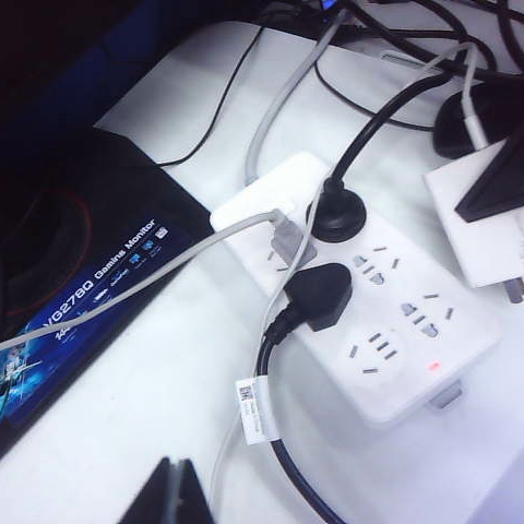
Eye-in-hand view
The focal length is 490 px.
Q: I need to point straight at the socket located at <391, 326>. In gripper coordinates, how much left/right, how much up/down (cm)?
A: To line the gripper up with the socket located at <391, 326> in its own frame, it should move 10.2 centimeters right and 8.8 centimeters down.
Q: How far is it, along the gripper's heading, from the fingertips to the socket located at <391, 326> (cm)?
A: Approximately 16.5 centimeters.
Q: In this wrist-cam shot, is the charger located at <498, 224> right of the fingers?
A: Yes.
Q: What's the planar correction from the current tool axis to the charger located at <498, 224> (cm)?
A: It's 14.3 centimeters right and 2.3 centimeters down in the gripper's frame.
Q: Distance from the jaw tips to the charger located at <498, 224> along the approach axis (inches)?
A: I'd say 6.4 inches.
